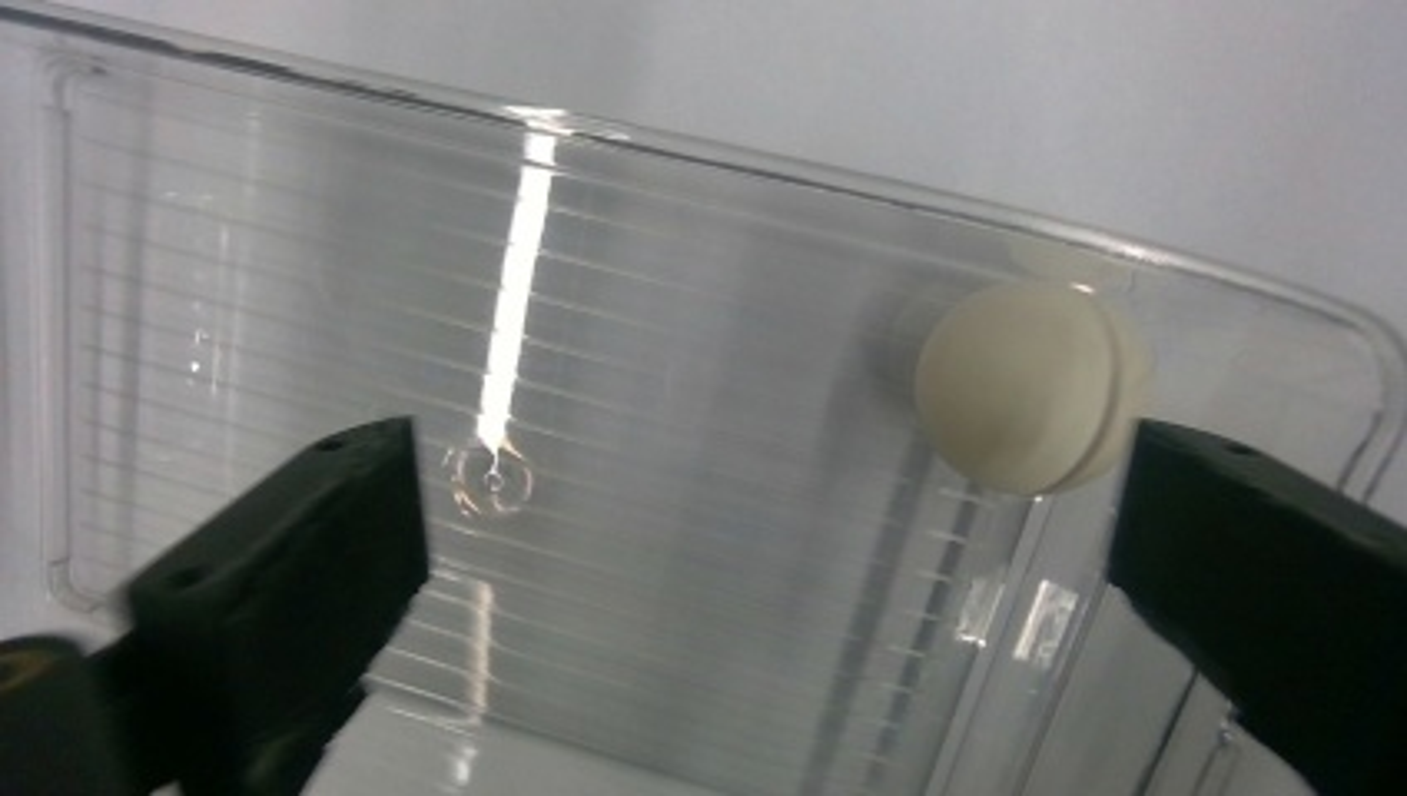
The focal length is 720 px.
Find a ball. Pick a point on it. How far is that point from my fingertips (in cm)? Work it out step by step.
Where the fingertips would meet: pixel (765, 446), depth ≈ 11.4 cm
Ball: pixel (1020, 386), depth ≈ 12.2 cm
Forward = object depth - fingertip depth = 12.2 - 11.4 = 0.8 cm
Right of the fingertips ≈ 4.4 cm
Down from the fingertips ≈ -1.0 cm
Distance = sqrt(forward^2 + right^2 + down^2) = sqrt(0.8^2 + 4.4^2 + (-1.0)^2) = 4.6 cm
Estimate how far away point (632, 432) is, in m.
0.177
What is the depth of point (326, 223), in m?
0.174
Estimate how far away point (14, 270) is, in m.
0.189
